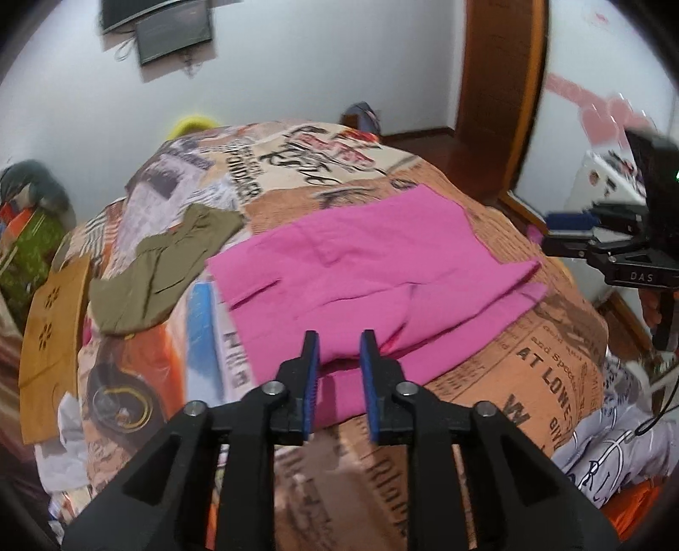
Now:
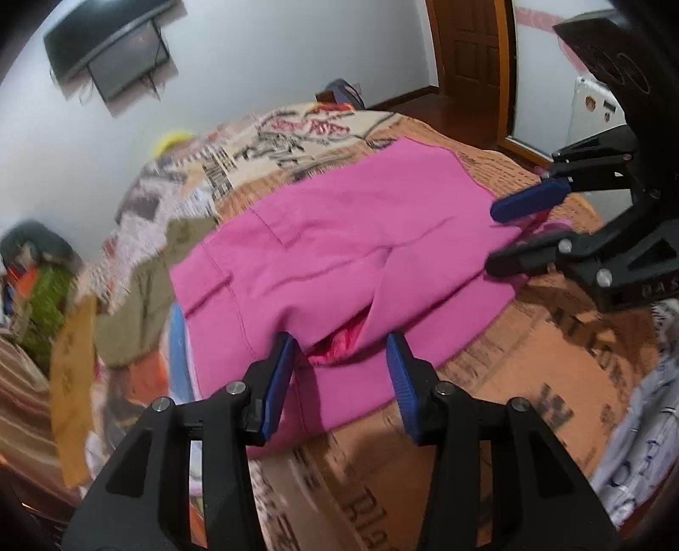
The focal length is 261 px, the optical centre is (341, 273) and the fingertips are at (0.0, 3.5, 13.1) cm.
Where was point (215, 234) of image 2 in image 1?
[258, 237]
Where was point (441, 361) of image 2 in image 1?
[441, 372]
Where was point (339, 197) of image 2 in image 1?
[373, 230]
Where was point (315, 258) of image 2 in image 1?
[353, 280]
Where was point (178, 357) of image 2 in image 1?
[203, 343]
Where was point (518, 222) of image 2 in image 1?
[508, 280]
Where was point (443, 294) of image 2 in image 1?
[451, 324]
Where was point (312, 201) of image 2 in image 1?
[351, 229]
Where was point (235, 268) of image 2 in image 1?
[280, 274]
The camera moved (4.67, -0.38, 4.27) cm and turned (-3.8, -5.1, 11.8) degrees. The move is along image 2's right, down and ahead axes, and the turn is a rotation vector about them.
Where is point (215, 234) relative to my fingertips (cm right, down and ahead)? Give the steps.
Match in image 1: (258, 237)
Lens distortion: too large to triangulate
Depth by eye ~ 21.0 cm
Right of the camera ~ -11.1 cm
Down from the camera ~ -3.4 cm
From the fingertips = (right, down, depth) - fingertips = (-11.1, -3.4, 21.0) - (0.0, 3.5, 13.1) = (-11.1, -6.9, 7.9) cm
Between the fingers? no
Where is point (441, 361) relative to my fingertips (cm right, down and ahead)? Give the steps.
Match in image 1: (441, 372)
Lens distortion: too large to triangulate
Depth by eye ~ 11.2 cm
Right of the camera ~ 4.8 cm
Down from the camera ~ 4.2 cm
From the fingertips = (right, down, depth) - fingertips = (4.8, 4.2, 11.2) - (0.0, 3.5, 13.1) = (4.8, 0.7, -1.9) cm
Between the fingers? maybe
